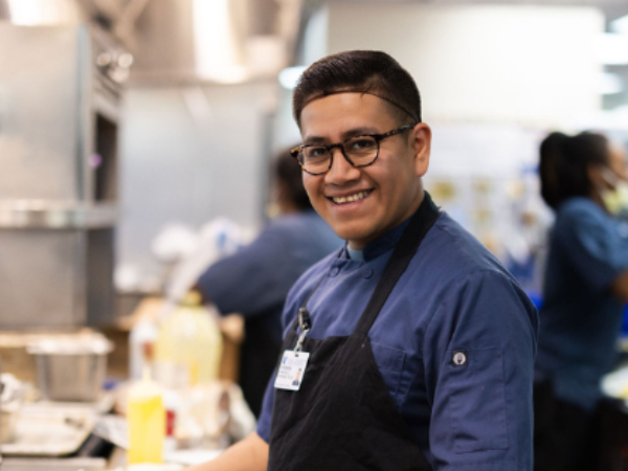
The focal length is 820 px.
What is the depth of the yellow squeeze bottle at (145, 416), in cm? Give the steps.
Edge pixels: (146, 368), (149, 462)
Real span ≈ 23.3 cm
Span in the image = √((149 − 146)² + (462 − 368)²) = 94 px
Distance = focal length × real span / span in the image = 820 × 23.3 / 94 = 203.3 cm
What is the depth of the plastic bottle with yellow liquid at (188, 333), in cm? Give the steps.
Edge pixels: (188, 291), (187, 385)
Real span ≈ 36.1 cm
Span in the image = √((188 − 187)² + (385 − 291)²) = 94 px
Distance = focal length × real span / span in the image = 820 × 36.1 / 94 = 314.9 cm
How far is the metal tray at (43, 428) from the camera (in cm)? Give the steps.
Edge pixels: (8, 427), (93, 427)
Real span ≈ 23.9 cm
Span in the image = 93 − 8 = 85 px
Distance = focal length × real span / span in the image = 820 × 23.9 / 85 = 230.6 cm
